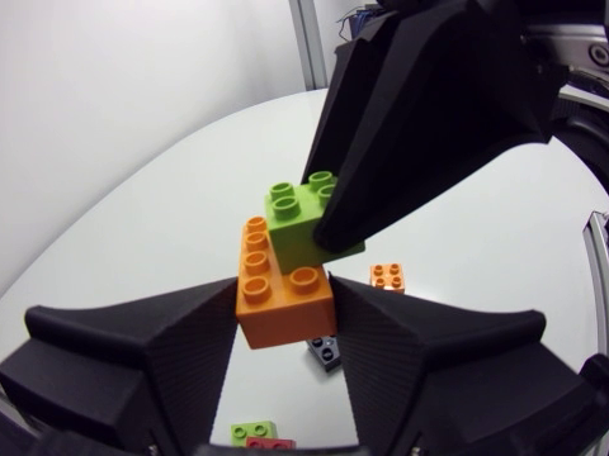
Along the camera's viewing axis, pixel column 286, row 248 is 97 millimeters out.
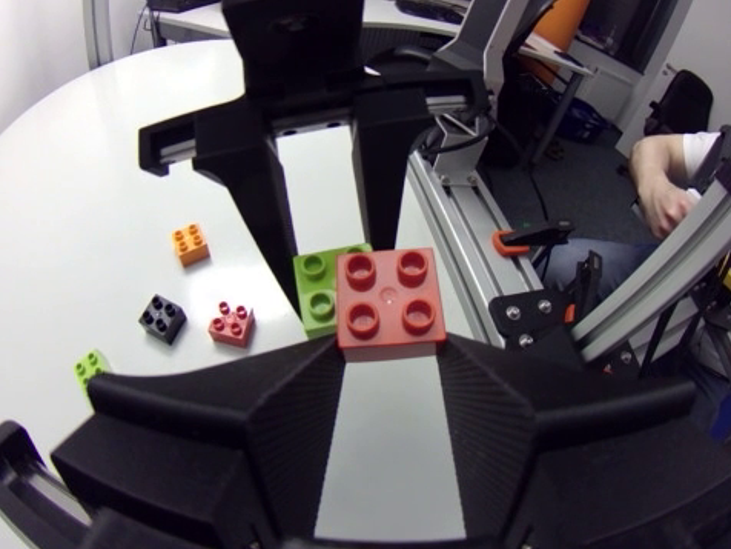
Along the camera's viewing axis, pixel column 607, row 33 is 1999 millimeters out.
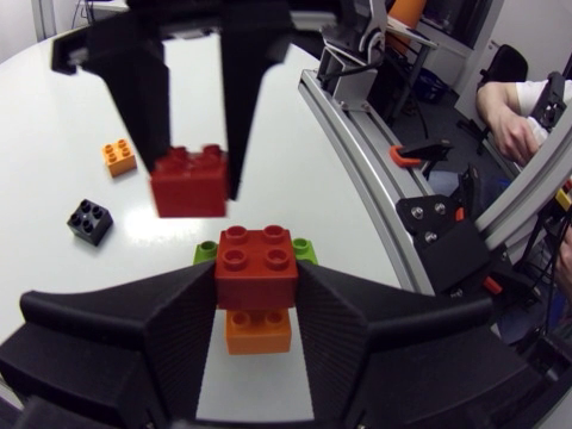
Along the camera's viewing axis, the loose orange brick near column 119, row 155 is 237 millimeters out.
